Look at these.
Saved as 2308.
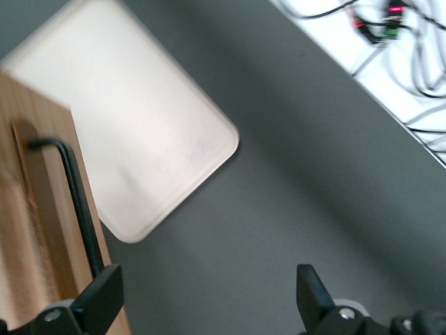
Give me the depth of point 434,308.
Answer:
Somewhere near 49.0 centimetres.
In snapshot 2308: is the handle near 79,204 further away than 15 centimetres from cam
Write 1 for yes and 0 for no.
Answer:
1
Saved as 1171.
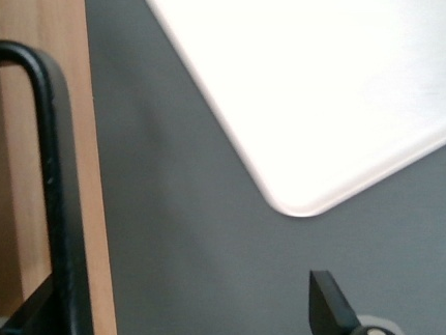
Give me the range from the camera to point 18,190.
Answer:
Around 15.3 centimetres.
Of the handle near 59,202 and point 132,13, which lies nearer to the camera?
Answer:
The handle near 59,202 sits closer.
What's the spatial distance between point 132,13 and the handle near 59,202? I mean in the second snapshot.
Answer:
About 31.6 centimetres apart.
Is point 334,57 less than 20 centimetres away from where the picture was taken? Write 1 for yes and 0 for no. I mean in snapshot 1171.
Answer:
0
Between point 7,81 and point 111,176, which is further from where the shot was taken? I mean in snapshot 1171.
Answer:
Point 111,176 lies farther out.
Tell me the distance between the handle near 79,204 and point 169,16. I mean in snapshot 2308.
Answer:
Just about 42.2 centimetres.
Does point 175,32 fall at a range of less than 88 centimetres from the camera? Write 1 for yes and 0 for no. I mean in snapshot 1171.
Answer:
1
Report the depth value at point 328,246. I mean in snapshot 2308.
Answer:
50.1 centimetres from the camera.
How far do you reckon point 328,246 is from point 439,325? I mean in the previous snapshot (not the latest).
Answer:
Around 43.7 centimetres, point to point.
